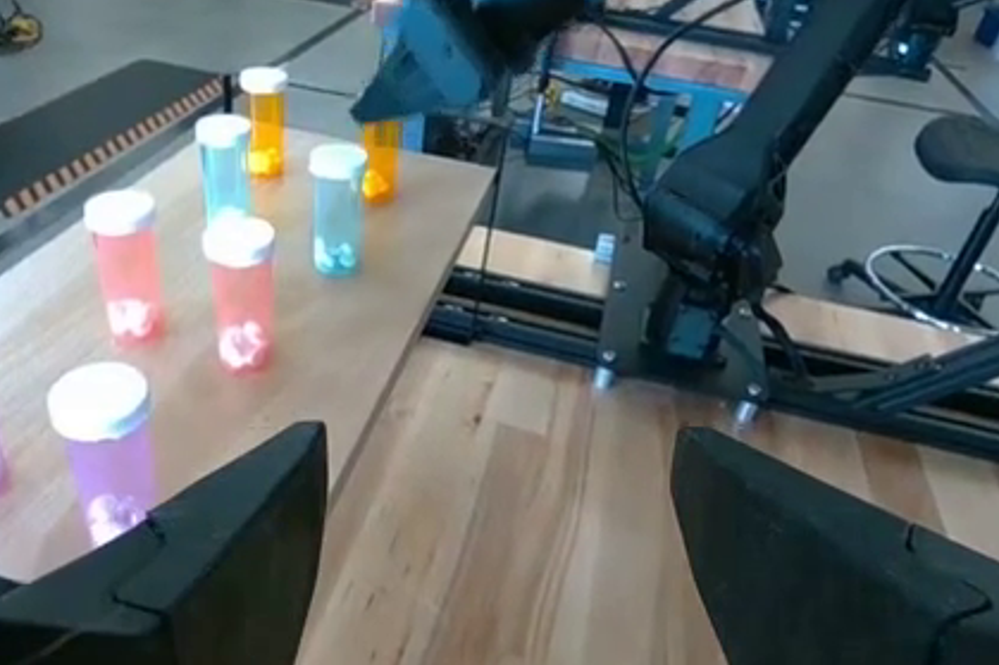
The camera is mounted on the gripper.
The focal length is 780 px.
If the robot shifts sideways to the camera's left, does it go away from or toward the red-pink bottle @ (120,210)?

toward

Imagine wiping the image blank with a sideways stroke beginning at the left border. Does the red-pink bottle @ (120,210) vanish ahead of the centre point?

yes

